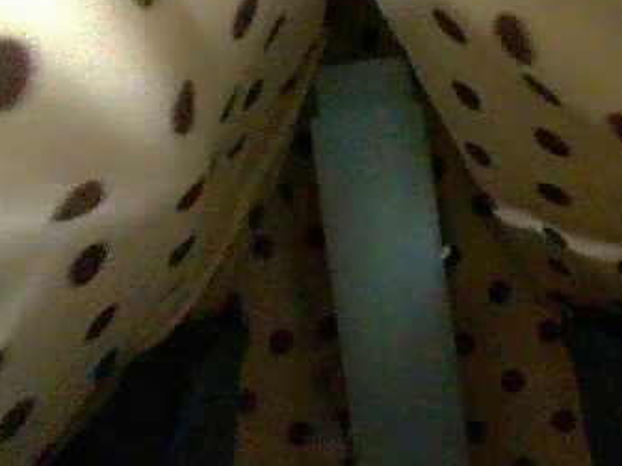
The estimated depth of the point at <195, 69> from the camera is 6cm.
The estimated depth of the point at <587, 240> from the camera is 8cm.
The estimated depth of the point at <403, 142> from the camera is 10cm.
